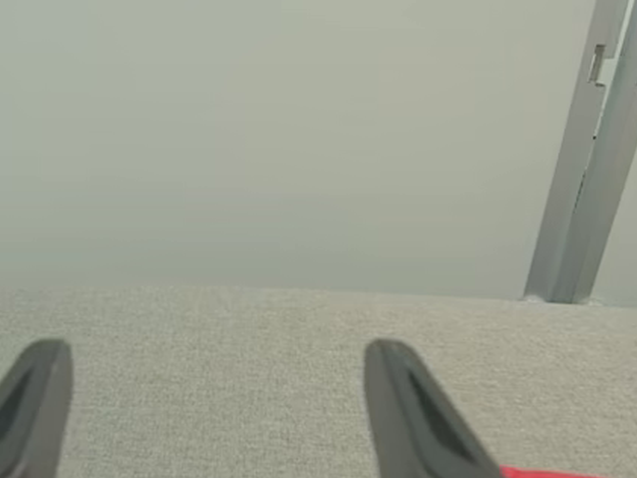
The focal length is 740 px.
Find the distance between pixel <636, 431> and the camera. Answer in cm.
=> 36.8 centimeters or so.
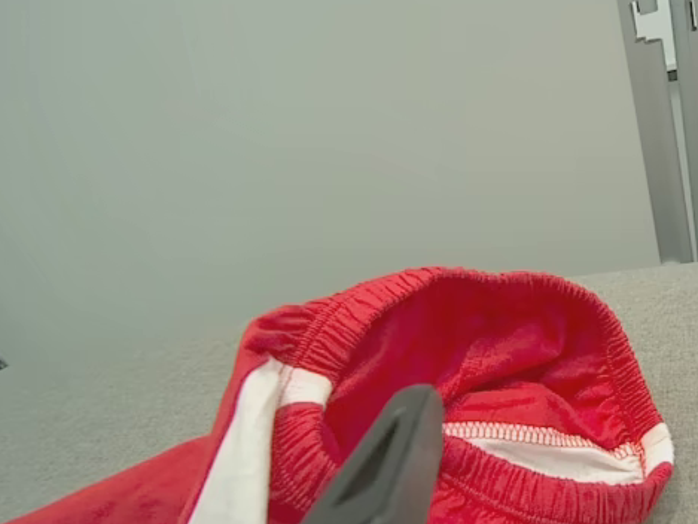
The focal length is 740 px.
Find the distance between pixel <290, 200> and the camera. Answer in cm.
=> 89.3 centimeters or so.
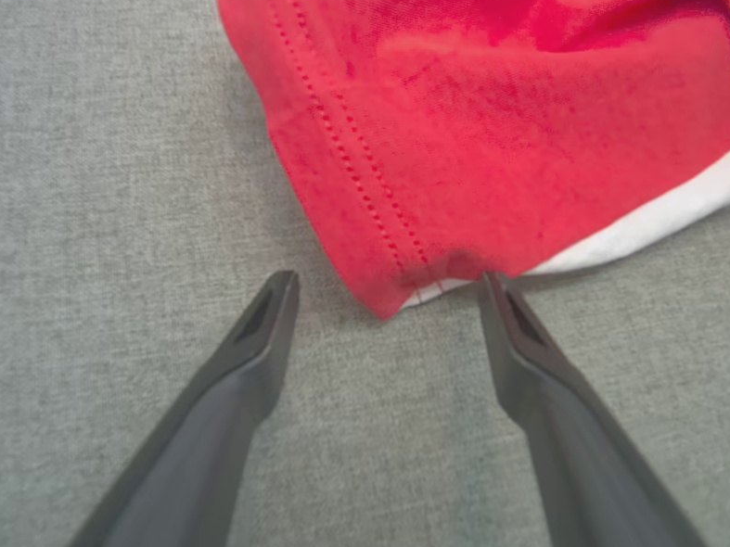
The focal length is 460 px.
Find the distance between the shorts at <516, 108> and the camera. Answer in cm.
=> 10.8 centimeters or so.
